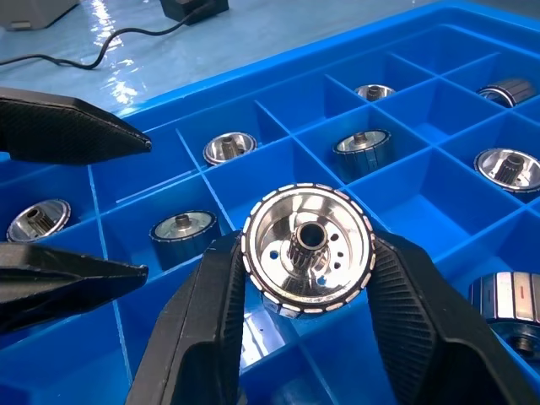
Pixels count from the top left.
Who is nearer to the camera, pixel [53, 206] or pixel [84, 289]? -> Pixel [84, 289].
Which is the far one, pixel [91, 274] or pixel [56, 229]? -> Pixel [56, 229].
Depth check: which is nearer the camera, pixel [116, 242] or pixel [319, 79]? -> Pixel [116, 242].
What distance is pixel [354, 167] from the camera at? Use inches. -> Approximately 7.3 inches.
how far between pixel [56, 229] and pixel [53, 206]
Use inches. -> Approximately 0.6 inches.
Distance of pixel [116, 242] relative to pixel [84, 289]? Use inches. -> Approximately 2.9 inches.
